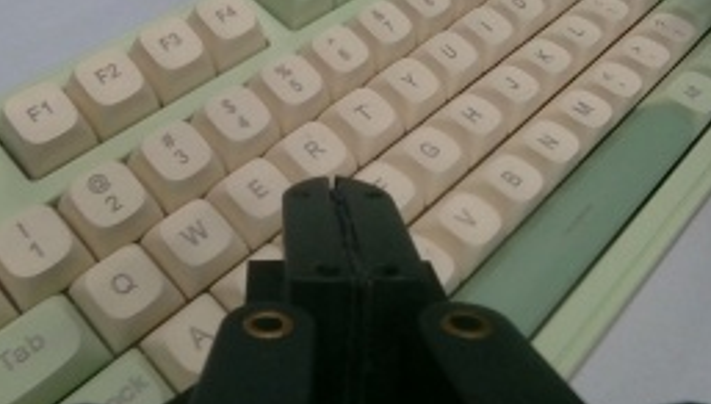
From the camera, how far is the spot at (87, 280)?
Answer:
~4.6 inches
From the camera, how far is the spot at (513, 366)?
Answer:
~2.6 inches
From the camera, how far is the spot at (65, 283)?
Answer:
~4.7 inches
